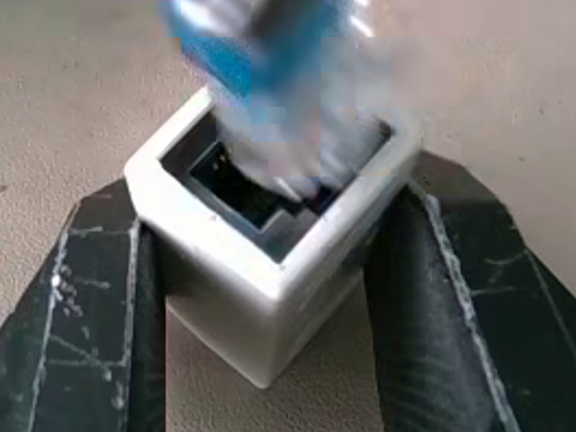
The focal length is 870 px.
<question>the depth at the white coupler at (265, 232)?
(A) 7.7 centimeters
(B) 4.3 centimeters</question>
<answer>(A)</answer>
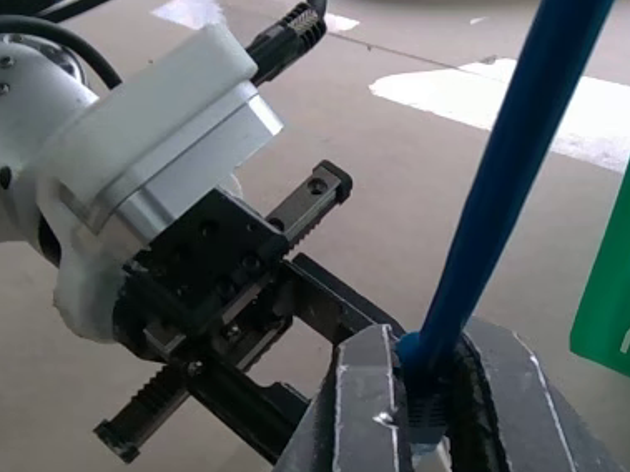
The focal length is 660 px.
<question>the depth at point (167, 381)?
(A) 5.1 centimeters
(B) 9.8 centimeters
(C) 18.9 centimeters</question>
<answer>(C)</answer>
